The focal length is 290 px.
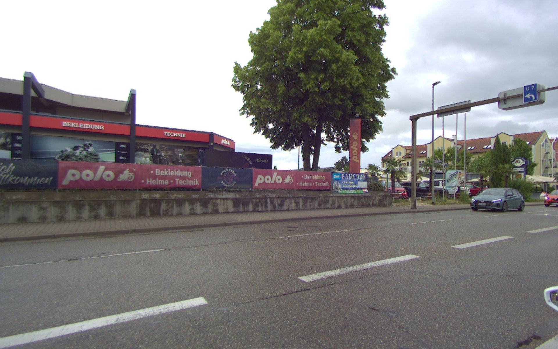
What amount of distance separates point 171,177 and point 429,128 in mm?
18644

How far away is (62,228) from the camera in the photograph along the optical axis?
27.8ft

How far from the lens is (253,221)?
1119cm

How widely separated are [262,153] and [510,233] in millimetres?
19131

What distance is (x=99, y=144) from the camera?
968 inches

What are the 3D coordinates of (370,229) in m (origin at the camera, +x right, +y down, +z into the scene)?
(2.83, 1.61, 9.04)

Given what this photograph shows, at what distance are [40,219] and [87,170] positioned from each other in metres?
2.04

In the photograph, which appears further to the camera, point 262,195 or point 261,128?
point 261,128

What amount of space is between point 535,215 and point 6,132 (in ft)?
111

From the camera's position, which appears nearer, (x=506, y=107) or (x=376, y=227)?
(x=376, y=227)

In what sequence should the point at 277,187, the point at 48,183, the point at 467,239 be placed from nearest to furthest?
the point at 467,239
the point at 48,183
the point at 277,187

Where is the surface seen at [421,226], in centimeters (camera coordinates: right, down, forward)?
(481, 163, 982)

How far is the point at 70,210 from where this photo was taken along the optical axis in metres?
9.97

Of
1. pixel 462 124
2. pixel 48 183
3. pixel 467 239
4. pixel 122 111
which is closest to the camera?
pixel 467 239

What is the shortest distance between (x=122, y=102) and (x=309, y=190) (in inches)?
1055

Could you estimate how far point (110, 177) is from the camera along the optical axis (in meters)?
10.8

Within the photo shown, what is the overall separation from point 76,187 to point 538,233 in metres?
15.1

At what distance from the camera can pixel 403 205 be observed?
1830cm

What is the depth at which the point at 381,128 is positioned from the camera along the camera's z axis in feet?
75.7

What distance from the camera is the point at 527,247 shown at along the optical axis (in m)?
6.70

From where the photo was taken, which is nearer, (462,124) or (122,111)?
(462,124)

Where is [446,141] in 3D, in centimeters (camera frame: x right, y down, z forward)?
(4388, -882, 7577)

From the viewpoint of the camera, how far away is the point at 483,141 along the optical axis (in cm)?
7175
